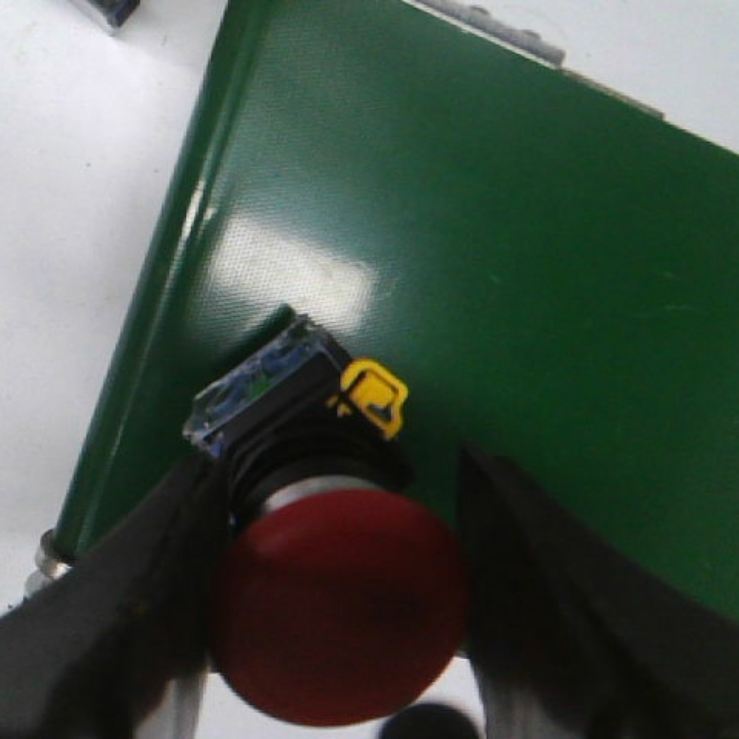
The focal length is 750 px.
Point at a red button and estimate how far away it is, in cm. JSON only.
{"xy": [342, 601], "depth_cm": 10.8}
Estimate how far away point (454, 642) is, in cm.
11.3
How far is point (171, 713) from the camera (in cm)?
9.1
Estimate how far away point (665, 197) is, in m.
0.197
